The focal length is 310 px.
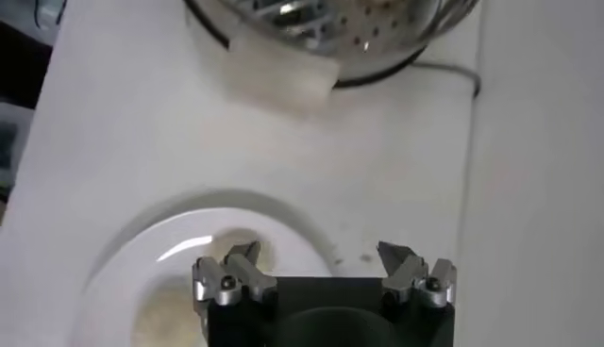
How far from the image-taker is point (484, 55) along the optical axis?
483mm

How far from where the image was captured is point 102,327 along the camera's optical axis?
0.345 meters

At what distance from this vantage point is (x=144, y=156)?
37.5 centimetres

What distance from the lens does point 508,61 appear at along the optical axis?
1.598 feet

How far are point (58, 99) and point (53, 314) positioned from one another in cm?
24.6

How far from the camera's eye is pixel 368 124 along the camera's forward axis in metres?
0.433

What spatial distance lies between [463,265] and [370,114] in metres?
0.257

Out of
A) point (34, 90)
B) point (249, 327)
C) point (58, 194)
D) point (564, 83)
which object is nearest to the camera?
point (249, 327)

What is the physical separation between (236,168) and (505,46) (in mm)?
462

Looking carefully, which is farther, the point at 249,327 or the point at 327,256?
the point at 327,256

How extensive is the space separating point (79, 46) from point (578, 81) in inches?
29.25

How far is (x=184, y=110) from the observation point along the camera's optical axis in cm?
38.8

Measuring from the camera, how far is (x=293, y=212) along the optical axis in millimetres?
401

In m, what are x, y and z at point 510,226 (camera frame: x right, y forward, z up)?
(0.309, 0.463, -0.078)

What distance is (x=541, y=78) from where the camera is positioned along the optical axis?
19.57 inches

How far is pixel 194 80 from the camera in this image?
1.291 ft

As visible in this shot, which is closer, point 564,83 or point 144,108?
point 144,108

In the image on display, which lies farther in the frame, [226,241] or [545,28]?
[545,28]

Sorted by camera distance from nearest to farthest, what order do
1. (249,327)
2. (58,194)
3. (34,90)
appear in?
(249,327), (58,194), (34,90)

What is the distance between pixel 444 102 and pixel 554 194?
9.21 inches

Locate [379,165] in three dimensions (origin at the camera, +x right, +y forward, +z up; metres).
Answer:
(0.104, 0.432, 0.013)

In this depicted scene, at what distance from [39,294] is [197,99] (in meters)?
0.283

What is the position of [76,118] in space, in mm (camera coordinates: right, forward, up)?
(-273, 365, 67)
